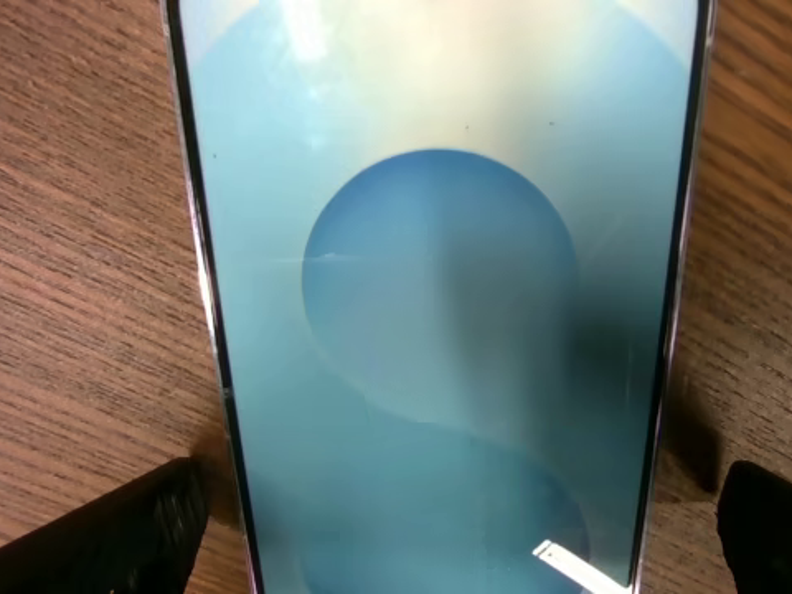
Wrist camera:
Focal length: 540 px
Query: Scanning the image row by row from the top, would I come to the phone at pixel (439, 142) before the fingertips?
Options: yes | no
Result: yes
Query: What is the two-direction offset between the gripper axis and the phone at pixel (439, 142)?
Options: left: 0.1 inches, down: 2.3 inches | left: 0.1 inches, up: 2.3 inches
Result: left: 0.1 inches, up: 2.3 inches
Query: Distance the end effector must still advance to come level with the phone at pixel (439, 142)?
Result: 0.4 inches
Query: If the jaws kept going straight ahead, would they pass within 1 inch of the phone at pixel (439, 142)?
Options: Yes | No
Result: No
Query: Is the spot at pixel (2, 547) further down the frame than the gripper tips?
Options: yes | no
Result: yes
